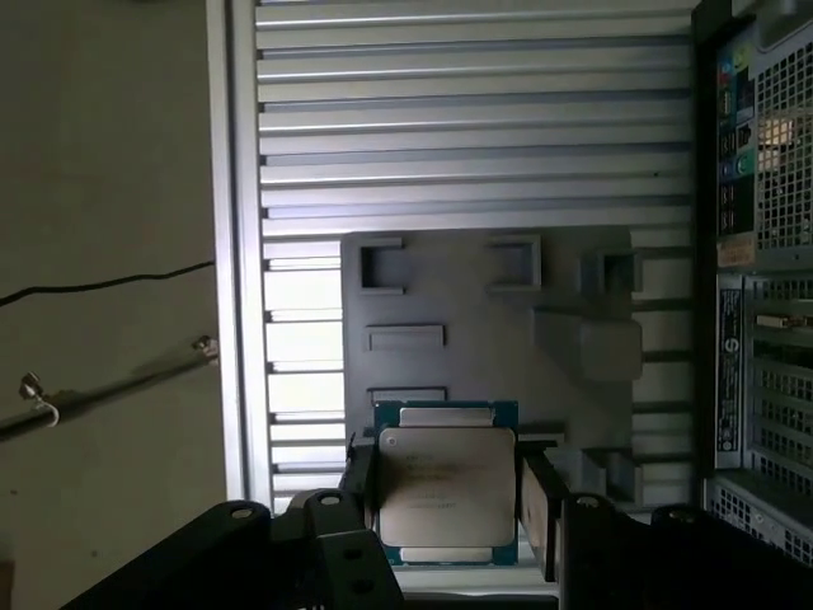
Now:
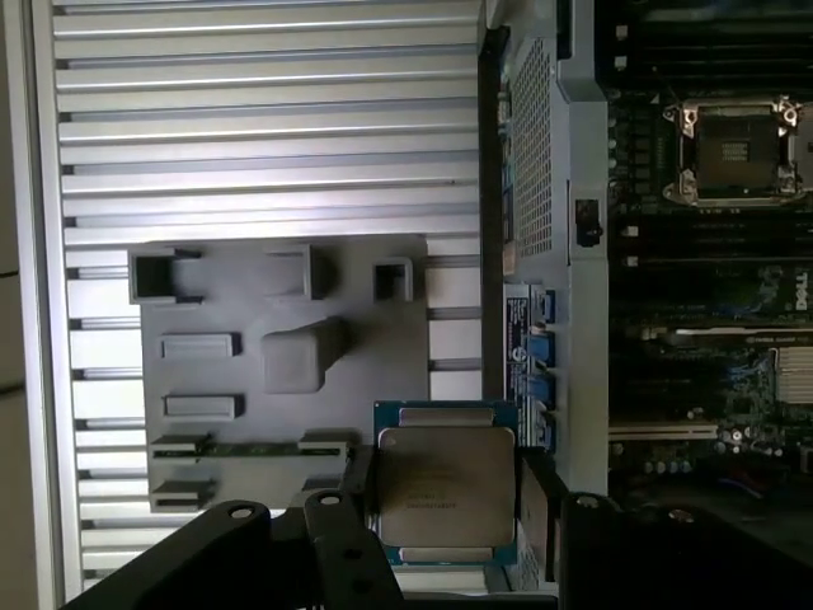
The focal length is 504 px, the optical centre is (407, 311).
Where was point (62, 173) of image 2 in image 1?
[260, 163]
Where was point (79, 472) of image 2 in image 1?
[273, 465]
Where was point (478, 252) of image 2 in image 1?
[688, 243]
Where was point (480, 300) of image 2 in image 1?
[691, 291]
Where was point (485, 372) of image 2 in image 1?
[697, 363]
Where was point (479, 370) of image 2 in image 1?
[688, 361]
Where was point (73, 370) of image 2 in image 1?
[267, 363]
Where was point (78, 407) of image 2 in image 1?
[272, 400]
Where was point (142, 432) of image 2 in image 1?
[341, 426]
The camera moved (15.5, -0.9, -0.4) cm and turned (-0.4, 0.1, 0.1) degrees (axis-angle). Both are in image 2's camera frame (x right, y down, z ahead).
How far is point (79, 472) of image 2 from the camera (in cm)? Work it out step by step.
Same point in image 1: (273, 465)
Lens distortion: small
With the camera's turn undone = (273, 465) rotated by (0.4, -0.1, -0.1) degrees = (273, 461)
Disparity in x = 273 - 79 = 194 px
Pixels from centre = 273 - 407 = -134 px
Depth = (focal length * move right - pixels from centre * move ahead) / disparity = (504 * 15.5 - (-134) * (-0.4)) / 194 = (7812 - 53.6) / 194 = 7758.4 / 194 = 40.0 cm
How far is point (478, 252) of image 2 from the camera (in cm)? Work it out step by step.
Same point in image 1: (688, 243)
Lens distortion: small
With the camera's turn undone = (688, 243) rotated by (0.4, -0.1, -0.1) degrees = (687, 239)
Disparity in x = 687 - 478 = 209 px
Pixels from centre = 687 - 407 = 280 px
Depth = (focal length * move right - pixels from centre * move ahead) / disparity = (504 * 15.5 - 280 * (-0.4)) / 209 = (7812 - (-112)) / 209 = 7924 / 209 = 37.9 cm
